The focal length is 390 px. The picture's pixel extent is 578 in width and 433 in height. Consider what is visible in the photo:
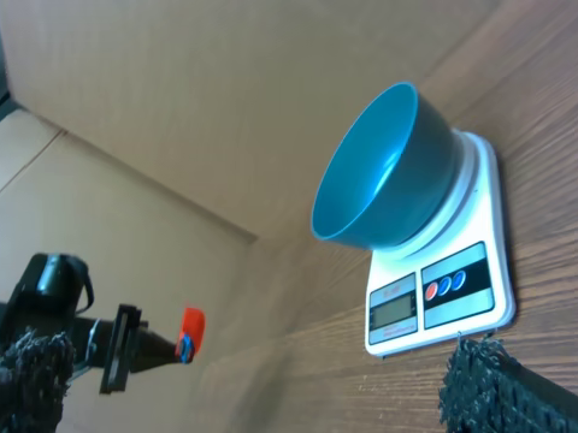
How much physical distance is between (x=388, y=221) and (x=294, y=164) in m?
0.529

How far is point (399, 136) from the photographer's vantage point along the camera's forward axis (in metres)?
0.432

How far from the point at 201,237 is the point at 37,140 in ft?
1.608

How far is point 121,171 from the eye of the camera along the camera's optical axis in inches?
40.51

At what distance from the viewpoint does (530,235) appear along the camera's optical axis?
0.986 ft

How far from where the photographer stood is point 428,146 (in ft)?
1.046

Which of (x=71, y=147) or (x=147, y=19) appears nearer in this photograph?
(x=147, y=19)

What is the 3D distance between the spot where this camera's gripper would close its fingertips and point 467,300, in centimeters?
25.0

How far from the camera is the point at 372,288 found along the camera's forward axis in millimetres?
413

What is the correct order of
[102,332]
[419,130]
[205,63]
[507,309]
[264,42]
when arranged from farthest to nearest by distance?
[205,63]
[264,42]
[102,332]
[419,130]
[507,309]

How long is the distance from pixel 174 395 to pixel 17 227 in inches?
21.50

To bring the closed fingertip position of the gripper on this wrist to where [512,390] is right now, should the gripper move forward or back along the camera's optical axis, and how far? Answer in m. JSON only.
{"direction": "back", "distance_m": 0.019}

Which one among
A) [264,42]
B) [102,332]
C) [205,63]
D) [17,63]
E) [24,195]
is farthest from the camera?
[24,195]

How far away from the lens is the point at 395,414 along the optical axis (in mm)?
333

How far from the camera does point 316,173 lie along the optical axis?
0.849 meters

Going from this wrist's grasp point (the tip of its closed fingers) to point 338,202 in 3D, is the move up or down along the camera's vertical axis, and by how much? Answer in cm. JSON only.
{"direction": "up", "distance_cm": 5.0}

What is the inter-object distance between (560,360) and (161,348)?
0.386 metres

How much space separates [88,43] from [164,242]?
50.6 centimetres

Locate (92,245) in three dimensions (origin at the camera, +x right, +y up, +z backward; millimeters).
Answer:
(-490, -74, -940)

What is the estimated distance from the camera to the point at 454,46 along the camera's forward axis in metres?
0.566

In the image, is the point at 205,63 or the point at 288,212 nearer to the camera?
the point at 205,63

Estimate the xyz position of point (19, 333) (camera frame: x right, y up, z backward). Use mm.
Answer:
(-294, -129, -406)

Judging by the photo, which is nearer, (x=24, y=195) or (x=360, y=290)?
(x=360, y=290)

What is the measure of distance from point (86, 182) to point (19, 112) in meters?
0.250

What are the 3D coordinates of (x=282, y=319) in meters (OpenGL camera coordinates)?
(-0.012, -0.174, -0.663)

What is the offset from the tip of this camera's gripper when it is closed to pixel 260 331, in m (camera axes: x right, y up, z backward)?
(-0.047, -0.180, -0.632)

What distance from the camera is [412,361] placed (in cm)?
34.4
